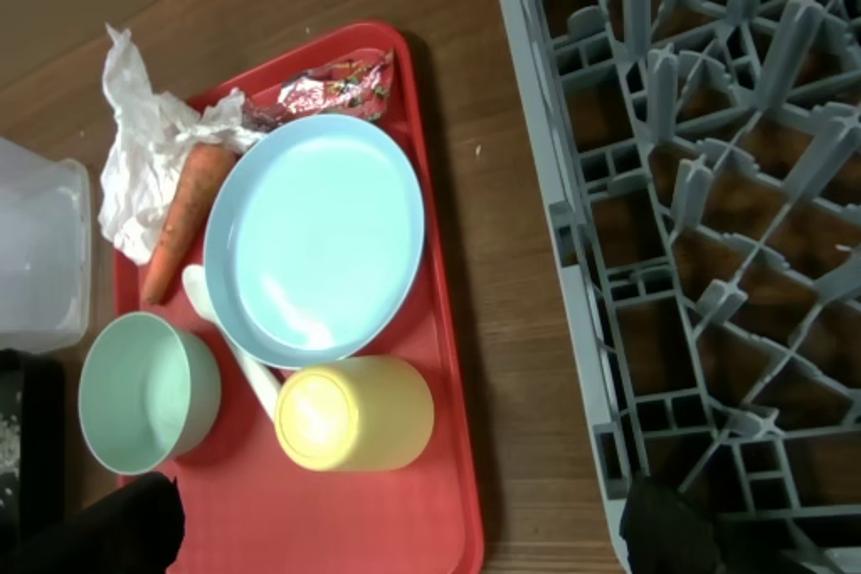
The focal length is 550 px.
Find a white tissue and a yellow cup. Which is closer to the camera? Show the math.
White tissue: at (162, 127), depth: about 43.9 cm
Yellow cup: at (357, 401), depth: about 28.6 cm
Depths: 28.6 < 43.9
Answer: yellow cup
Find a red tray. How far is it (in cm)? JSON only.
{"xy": [305, 537], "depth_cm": 37.7}
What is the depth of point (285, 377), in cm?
40.2
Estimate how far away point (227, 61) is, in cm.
47.8
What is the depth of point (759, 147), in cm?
29.2
